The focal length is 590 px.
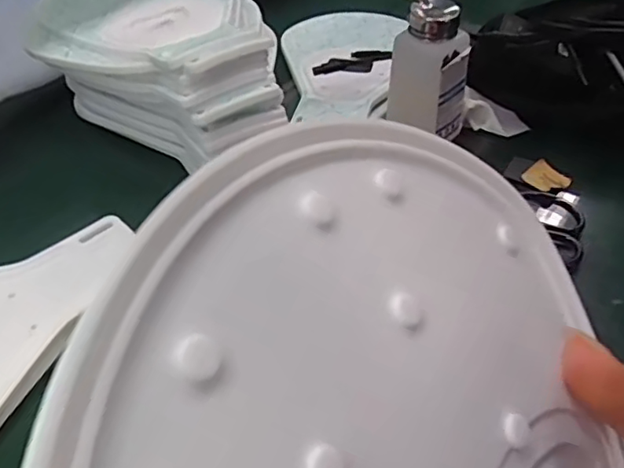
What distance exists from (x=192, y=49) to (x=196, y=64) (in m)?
0.017

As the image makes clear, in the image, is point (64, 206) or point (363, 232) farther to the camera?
point (64, 206)

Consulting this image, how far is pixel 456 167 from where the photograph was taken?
6.68 inches

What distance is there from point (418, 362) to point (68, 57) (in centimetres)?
44.9

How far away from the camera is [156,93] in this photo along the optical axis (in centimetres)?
46.3

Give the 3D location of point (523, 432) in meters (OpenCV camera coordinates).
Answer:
(0.050, 0.047, 0.142)

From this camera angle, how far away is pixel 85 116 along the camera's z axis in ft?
1.870

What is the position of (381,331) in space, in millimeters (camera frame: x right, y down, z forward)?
(15, 21, 131)

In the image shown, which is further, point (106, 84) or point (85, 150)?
point (85, 150)

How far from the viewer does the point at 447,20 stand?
1.470 feet

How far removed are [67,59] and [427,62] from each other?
0.957 feet

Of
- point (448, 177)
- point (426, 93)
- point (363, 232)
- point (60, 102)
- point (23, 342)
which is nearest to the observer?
point (363, 232)

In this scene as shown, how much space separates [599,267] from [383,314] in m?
0.352

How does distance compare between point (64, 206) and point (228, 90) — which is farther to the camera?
point (64, 206)

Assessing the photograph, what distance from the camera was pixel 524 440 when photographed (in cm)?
14.1

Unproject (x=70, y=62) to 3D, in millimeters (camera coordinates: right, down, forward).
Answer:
(-195, -139, 481)

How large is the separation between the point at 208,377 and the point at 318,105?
0.500m

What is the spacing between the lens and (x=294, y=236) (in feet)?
0.412

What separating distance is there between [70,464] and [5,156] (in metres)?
0.613

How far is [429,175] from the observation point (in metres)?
0.161

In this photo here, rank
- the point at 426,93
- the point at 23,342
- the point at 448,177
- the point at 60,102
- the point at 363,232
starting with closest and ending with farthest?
1. the point at 363,232
2. the point at 448,177
3. the point at 23,342
4. the point at 426,93
5. the point at 60,102

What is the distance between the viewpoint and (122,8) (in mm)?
530

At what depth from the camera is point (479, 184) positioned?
174 millimetres
